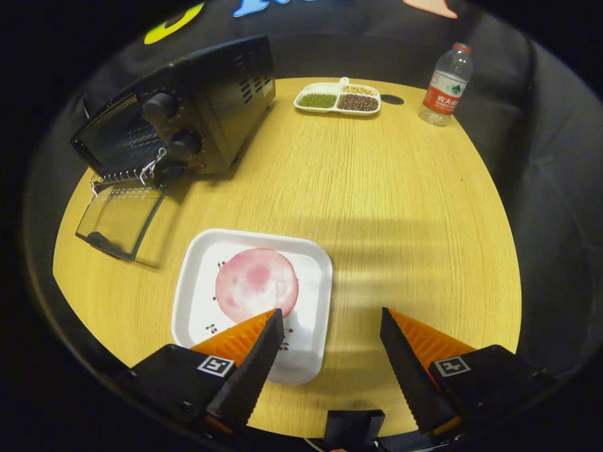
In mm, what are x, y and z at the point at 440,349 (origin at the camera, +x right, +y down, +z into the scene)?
(66, 73, 67)

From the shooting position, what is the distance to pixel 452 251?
0.530ft

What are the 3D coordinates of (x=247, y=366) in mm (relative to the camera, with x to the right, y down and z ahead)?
(-29, 73, 71)

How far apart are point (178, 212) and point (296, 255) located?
0.184 m

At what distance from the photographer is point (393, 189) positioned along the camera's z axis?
21.2cm

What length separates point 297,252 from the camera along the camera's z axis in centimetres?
18.9

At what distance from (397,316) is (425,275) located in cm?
6.5

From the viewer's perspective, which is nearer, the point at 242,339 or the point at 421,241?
the point at 242,339

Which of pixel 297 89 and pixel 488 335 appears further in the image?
pixel 297 89

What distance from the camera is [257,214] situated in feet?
0.726

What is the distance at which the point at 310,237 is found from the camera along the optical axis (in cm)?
19.6

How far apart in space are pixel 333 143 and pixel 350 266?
198 mm

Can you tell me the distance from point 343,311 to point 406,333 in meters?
0.067

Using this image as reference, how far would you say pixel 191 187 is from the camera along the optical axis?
269 mm

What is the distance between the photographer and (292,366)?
0.438ft

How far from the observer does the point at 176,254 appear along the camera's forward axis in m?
0.212

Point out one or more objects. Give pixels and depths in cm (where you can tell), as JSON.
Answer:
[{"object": "small dark disc", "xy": [392, 99], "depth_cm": 33.4}, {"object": "round wooden table", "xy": [384, 186], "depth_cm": 21.6}, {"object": "black toaster oven", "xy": [189, 112], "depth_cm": 15.9}, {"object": "white divided dish", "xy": [338, 98], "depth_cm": 31.7}, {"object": "plastic water bottle", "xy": [446, 85]}, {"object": "white square plate", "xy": [306, 295], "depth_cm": 16.8}]
